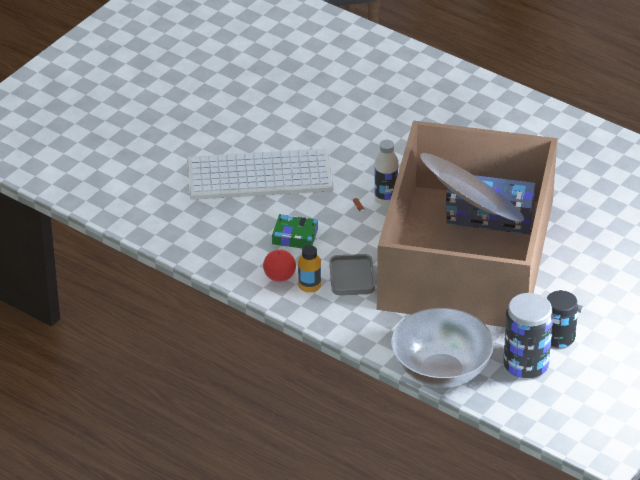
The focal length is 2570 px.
<question>Compute the depth of the spot at <506, 187> in camera coordinates.</question>
<answer>5.23 meters</answer>
<question>Between the jar seen at <528, 335> and the tray seen at <352, 274>, how far is it?</question>
<answer>0.46 meters</answer>
<question>What's the 3D distance the bowl seen at <442, 346> to the plate seen at <471, 188>?</question>
<answer>0.35 meters</answer>
<question>Find the distance between the bowl seen at <442, 346> and the camera.</question>
<answer>5.02 meters</answer>
<question>Which of the spot at <67, 12> or the plate seen at <471, 188> is the shorter distance from the camera?</question>
<answer>The plate seen at <471, 188></answer>
<question>Work out how far the jar seen at <528, 335> is from the camera's viewpoint.</question>
<answer>4.88 meters</answer>
